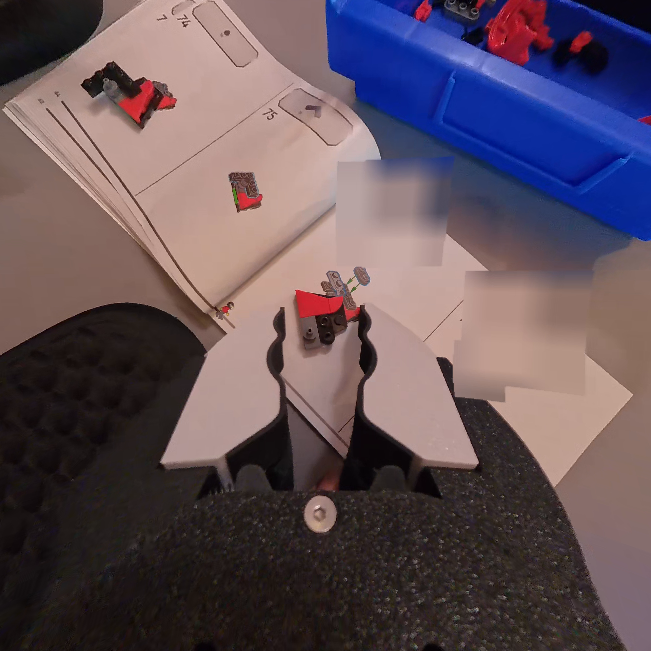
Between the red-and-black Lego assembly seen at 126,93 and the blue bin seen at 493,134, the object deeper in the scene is the red-and-black Lego assembly.
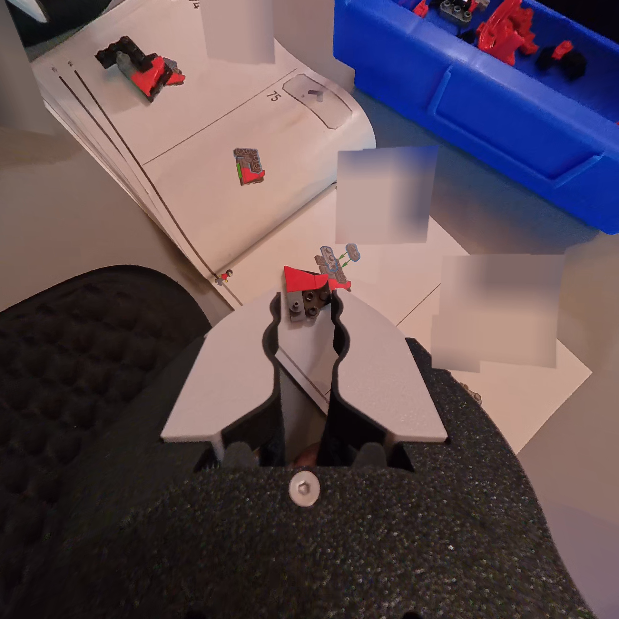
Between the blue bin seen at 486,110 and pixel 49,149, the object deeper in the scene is pixel 49,149.
